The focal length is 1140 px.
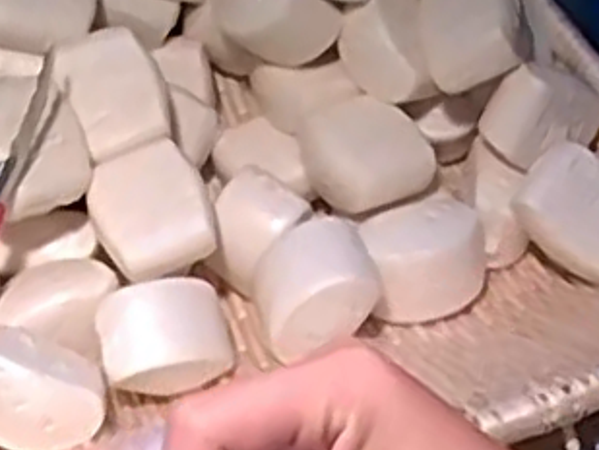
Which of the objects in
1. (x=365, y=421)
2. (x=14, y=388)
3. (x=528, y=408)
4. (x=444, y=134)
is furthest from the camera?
(x=444, y=134)

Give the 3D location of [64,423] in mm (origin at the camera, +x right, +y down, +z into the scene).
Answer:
(-133, 112, 657)

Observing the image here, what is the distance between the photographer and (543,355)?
2.117 feet

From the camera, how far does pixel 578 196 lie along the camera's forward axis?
0.72 m

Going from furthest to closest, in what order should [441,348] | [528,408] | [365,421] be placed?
[441,348] > [528,408] > [365,421]

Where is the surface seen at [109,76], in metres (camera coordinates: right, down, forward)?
(-0.123, -0.096, 0.735)

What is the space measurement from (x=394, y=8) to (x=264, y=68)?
103 millimetres

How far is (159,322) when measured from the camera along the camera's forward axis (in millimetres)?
696

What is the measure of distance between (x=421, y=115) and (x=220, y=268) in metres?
0.18

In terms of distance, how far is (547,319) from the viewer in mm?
709

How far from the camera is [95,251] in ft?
2.42

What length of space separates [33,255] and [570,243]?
1.134 feet

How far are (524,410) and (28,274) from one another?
33.4 centimetres

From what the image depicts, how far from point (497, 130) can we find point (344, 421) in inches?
19.53

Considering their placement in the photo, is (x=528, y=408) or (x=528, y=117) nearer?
(x=528, y=408)

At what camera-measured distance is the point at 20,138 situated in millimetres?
669

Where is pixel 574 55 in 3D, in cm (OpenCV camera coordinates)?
(19.6, -12.1, 80.1)

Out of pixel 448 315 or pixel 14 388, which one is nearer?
pixel 14 388

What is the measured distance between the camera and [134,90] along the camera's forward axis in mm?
738

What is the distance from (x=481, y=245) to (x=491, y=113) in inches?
3.48

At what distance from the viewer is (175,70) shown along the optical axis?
0.84 metres

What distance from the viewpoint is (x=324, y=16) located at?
0.78 metres
